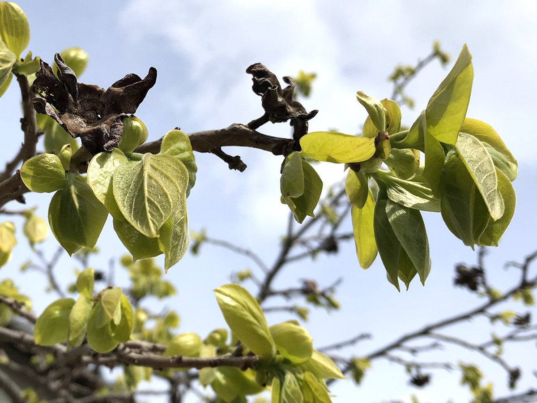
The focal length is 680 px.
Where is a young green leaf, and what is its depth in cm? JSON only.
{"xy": [386, 238], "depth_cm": 24.7}
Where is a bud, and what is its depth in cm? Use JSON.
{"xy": [132, 134], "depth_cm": 24.4}
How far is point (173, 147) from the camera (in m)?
0.242
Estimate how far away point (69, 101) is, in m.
0.253
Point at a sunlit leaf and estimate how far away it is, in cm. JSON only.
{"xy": [451, 101], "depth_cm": 22.4}
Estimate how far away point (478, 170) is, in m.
0.223
